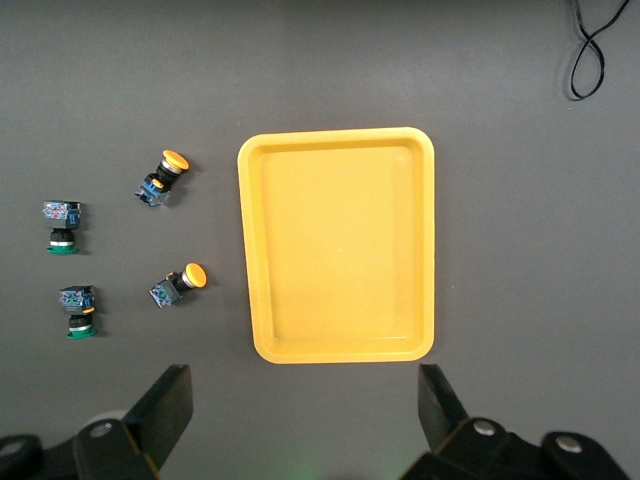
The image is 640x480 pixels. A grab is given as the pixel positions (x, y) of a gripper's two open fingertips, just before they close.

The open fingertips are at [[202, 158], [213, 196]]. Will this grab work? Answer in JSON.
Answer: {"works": false, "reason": "misses"}

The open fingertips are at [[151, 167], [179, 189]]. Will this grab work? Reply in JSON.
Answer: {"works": true}

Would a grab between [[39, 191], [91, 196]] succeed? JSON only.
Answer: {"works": false, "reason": "slips"}

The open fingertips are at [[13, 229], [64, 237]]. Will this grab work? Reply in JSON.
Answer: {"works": false, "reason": "finger_hits_object"}

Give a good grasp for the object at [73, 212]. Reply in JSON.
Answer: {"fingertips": [[40, 223], [91, 230]]}

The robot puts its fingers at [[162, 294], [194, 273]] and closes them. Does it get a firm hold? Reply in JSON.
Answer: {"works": false, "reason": "too_narrow"}

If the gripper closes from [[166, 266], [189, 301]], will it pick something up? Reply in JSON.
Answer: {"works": true}

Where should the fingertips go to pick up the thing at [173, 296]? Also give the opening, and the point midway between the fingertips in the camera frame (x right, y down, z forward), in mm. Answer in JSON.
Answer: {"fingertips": [[169, 267], [190, 298]], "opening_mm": 58, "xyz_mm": [-219, 64, 592]}

